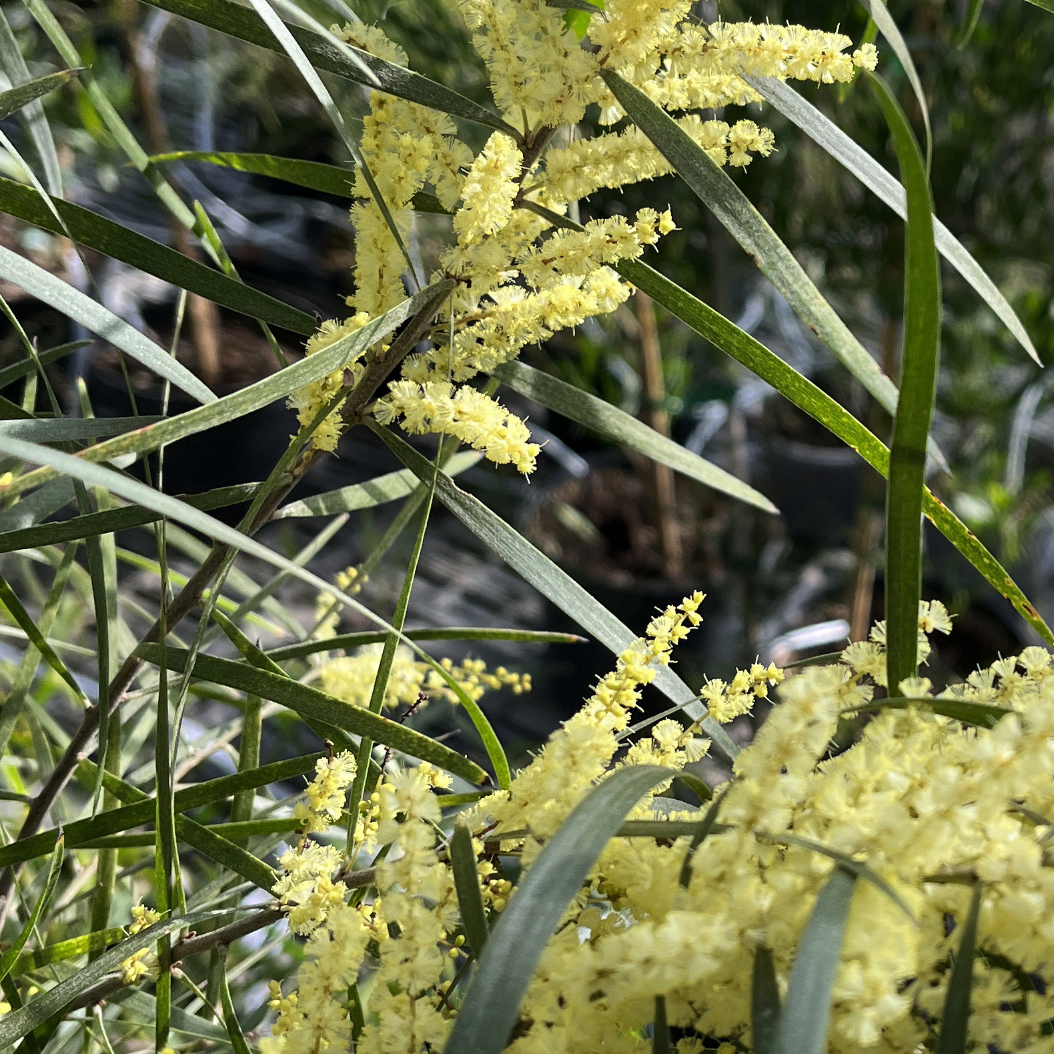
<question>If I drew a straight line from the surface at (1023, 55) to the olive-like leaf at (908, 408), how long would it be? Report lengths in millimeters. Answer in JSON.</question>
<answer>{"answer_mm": 798}</answer>
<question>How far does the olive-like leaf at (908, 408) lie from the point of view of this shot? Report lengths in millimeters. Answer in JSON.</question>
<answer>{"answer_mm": 363}</answer>
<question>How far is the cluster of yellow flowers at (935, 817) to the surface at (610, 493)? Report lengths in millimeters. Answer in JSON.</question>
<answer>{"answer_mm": 1097}</answer>
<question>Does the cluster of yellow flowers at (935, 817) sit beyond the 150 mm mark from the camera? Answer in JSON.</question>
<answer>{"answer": true}</answer>
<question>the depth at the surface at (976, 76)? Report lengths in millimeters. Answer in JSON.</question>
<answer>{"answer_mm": 1152}</answer>
